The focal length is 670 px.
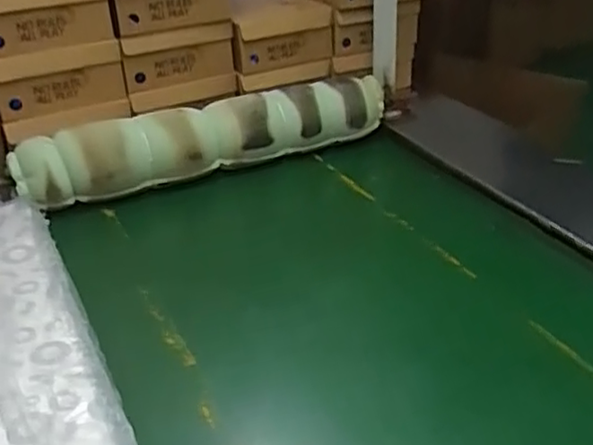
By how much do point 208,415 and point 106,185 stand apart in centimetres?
64.7

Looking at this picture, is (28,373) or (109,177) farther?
(109,177)

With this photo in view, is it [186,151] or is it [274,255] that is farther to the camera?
[186,151]

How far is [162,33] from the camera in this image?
1.48 meters

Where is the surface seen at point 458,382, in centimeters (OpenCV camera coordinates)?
(21.2, 20.9, 86.6)

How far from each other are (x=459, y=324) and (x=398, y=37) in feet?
3.22

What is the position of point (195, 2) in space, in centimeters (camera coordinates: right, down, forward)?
(-22.1, -48.2, 147.3)

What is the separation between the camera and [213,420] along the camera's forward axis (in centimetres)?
82.3

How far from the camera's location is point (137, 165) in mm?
1382

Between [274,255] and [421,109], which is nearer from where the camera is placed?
[274,255]

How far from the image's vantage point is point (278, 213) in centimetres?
131.2

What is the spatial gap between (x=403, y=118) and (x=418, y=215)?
17.79 inches

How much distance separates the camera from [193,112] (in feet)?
4.53

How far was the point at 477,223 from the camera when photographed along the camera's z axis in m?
1.13

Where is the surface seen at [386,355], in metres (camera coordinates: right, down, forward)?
(0.126, 0.187, 0.938)

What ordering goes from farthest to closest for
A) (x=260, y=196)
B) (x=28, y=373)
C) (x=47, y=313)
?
(x=260, y=196) > (x=47, y=313) > (x=28, y=373)

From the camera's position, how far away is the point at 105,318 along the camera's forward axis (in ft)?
3.48

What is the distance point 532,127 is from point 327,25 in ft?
2.59

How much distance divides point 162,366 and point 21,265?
0.963ft

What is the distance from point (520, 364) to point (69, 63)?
1.05 m

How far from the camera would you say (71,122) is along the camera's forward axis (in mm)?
1425

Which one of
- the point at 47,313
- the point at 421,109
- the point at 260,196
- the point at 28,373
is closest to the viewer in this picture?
the point at 28,373

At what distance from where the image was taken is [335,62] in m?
1.65
